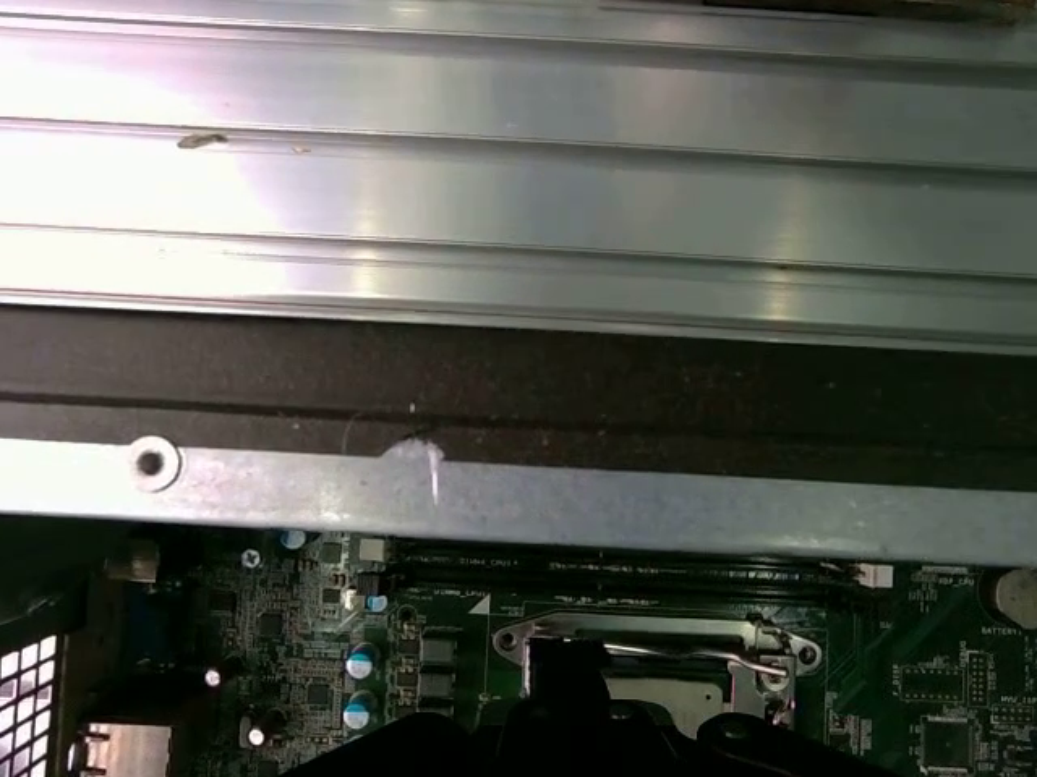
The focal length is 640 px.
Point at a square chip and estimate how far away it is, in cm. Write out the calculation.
Pixel: (945, 735)
Opposite edges: (922, 744), (971, 744)
Apparent size = 971 - 922 = 49 px
True size: about 1.5 cm
Depth = focal length * true size / apparent size = 640 * 1.5 / 49 = 19.6 cm
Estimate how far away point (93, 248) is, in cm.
23.5
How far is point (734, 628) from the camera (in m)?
0.200
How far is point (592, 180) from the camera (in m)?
0.231
